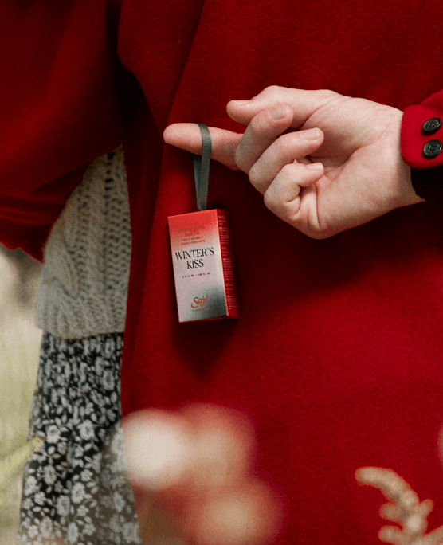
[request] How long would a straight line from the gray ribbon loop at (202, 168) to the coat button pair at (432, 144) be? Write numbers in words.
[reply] Sixteen centimetres
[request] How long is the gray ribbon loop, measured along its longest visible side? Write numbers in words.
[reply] Six centimetres
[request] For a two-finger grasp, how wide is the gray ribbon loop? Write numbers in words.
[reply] One centimetre
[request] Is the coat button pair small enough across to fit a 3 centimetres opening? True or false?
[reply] True
